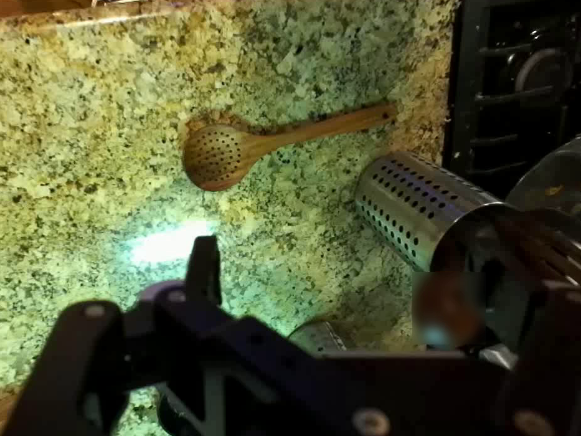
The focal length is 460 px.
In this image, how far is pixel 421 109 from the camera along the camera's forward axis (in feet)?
2.008

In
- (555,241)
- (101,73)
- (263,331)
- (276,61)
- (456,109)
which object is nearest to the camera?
(263,331)

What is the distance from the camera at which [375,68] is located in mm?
565

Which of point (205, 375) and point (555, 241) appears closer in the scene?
point (205, 375)

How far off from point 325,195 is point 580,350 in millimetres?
533

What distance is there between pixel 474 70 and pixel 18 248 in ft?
1.960

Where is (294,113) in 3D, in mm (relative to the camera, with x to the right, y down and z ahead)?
(5, -127, 556)

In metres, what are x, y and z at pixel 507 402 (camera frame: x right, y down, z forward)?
(0.034, 0.029, 0.075)

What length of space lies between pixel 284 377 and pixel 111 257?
20.74 inches

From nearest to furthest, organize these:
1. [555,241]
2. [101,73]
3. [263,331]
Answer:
[263,331]
[555,241]
[101,73]

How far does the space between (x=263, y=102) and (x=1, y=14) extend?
0.284 m

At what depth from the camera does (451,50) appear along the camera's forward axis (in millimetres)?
589

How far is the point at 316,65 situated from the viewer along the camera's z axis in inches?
21.23

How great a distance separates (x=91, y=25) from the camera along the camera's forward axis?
44.4cm

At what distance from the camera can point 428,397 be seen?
0.279 feet

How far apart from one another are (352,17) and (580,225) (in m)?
0.318

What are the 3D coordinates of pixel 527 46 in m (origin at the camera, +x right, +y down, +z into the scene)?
(0.298, -0.217, 0.599)

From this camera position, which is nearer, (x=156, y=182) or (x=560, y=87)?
(x=156, y=182)

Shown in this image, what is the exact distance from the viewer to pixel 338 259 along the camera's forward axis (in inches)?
26.52

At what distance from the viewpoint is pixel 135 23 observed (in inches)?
17.98

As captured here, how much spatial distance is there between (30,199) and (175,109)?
191 millimetres

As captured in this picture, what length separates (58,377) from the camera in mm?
83

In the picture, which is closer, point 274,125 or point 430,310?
point 430,310
